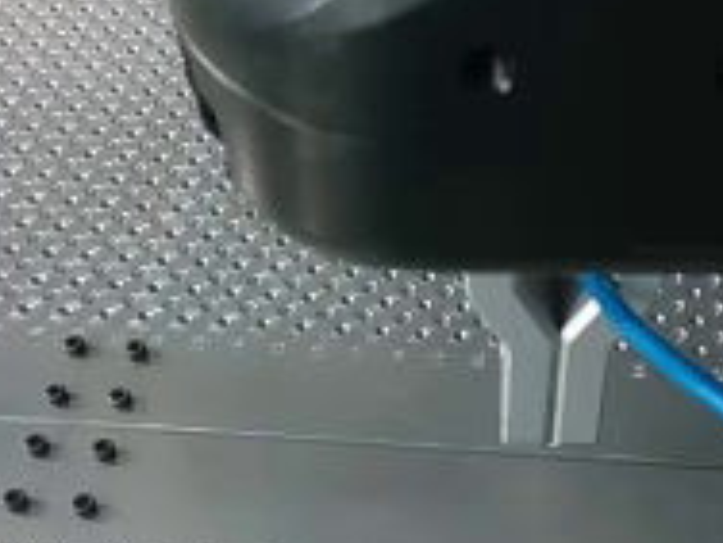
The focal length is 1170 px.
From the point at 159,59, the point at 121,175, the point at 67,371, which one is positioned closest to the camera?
the point at 67,371

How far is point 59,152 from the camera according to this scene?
2.283 feet

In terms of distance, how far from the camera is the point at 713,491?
512 millimetres

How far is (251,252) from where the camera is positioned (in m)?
0.633

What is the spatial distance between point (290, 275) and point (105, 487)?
15.1 cm

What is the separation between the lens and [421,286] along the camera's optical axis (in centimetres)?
61.0

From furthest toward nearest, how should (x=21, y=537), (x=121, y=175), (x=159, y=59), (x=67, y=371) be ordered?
(x=159, y=59) > (x=121, y=175) > (x=67, y=371) > (x=21, y=537)

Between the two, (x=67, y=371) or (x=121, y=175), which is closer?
(x=67, y=371)

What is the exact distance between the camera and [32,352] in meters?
0.589

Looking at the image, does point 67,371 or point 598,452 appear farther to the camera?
point 67,371

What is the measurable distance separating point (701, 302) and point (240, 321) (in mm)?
237

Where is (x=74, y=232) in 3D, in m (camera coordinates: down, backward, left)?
(-0.020, -0.648, 0.153)

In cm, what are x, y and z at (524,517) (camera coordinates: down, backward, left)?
(10.9, -50.7, -7.2)

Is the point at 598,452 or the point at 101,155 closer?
the point at 598,452

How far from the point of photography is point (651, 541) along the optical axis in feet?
1.625

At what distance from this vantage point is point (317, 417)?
1.812 feet

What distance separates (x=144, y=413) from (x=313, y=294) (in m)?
0.107

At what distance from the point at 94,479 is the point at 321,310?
14.1cm

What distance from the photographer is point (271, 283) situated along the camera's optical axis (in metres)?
0.615

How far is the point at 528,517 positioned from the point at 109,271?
26.0 cm

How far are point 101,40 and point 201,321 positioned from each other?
25.7 cm

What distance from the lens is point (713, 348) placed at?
1.871 ft

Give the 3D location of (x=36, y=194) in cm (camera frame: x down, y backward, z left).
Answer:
(-4.2, -67.1, 17.8)
